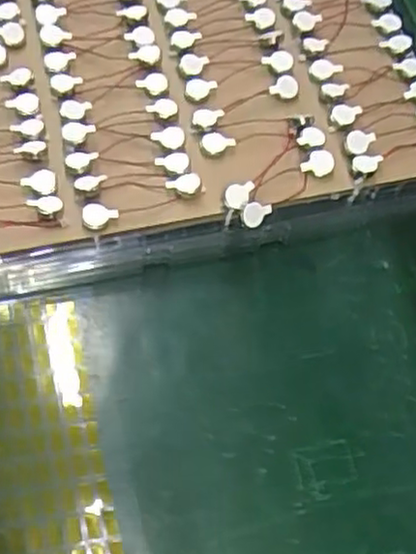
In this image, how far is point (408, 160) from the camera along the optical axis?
0.895ft

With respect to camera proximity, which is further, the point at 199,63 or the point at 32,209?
the point at 199,63

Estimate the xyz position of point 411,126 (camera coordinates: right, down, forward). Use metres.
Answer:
(0.076, -0.057, 0.276)

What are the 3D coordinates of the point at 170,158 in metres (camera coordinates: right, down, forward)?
(-0.014, -0.043, 0.258)

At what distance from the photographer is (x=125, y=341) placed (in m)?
0.253

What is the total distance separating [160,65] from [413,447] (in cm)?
16.8

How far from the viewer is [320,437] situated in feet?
0.803

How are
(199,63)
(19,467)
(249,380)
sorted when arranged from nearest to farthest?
(19,467) → (249,380) → (199,63)

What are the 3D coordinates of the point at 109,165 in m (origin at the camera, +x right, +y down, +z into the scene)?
(-0.036, -0.041, 0.256)

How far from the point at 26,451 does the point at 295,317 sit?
108 millimetres

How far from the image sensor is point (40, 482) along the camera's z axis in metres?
0.227

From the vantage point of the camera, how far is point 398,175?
0.271 meters

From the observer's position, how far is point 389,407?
0.821 ft

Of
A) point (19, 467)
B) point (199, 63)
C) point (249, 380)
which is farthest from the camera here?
point (199, 63)

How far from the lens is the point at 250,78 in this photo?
0.908ft

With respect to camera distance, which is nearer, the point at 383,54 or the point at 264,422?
the point at 264,422

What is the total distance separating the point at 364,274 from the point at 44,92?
0.458ft

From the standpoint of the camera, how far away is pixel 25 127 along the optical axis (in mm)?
257

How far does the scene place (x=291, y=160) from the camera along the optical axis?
0.261 m

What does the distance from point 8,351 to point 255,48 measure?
6.00 inches

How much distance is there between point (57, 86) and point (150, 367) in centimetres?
11.4

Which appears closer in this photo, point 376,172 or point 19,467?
point 19,467

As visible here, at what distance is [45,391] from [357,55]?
178 mm
